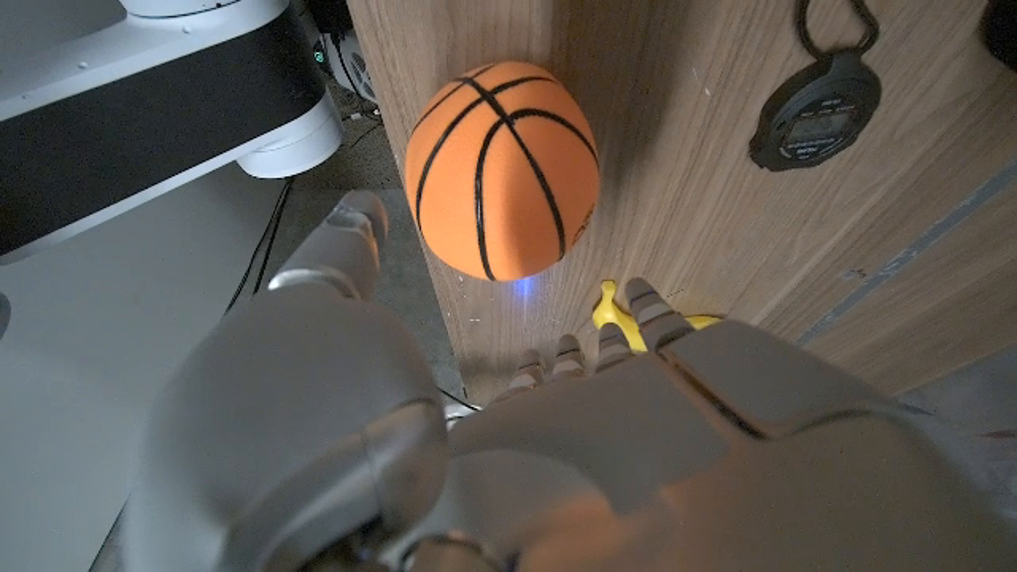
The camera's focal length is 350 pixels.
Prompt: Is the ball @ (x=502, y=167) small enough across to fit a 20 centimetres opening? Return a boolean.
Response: True

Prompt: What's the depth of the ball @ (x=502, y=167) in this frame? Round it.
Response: I'd say 17 centimetres.

